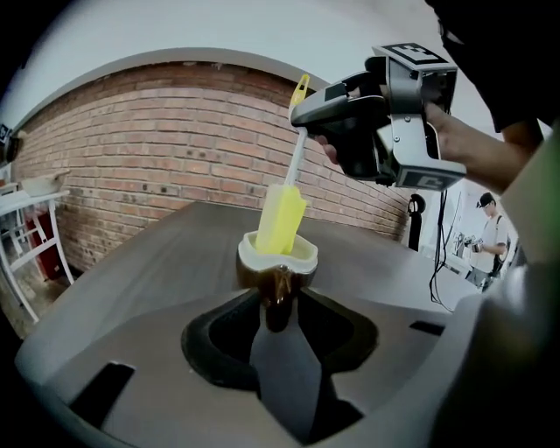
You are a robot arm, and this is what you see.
From where the picture was taken, the point at (x=214, y=230) is about 300 mm away.
From the camera's viewpoint, the farther of the point at (x=318, y=185) and the brown wall @ (x=223, y=166) is the point at (x=318, y=185).
Along the camera's viewing axis, the point at (x=193, y=213) is 388 mm out.
